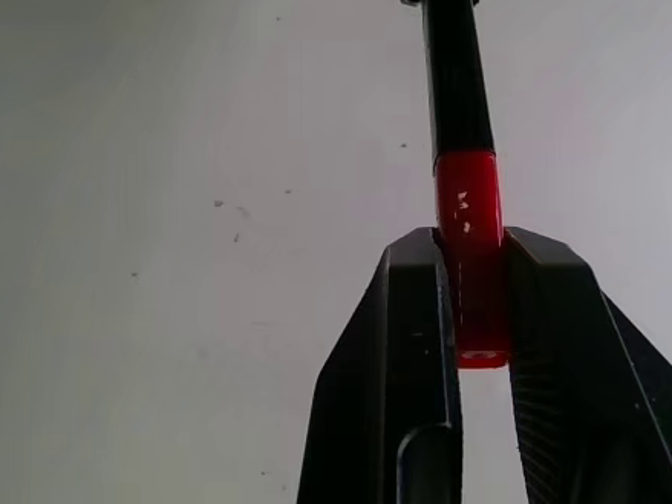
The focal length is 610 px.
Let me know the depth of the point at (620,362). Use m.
Looks like 0.063 metres.

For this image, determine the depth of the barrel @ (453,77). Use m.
Roughly 0.101 metres.

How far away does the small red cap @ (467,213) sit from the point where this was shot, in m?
Roughly 0.093 metres from the viewpoint.

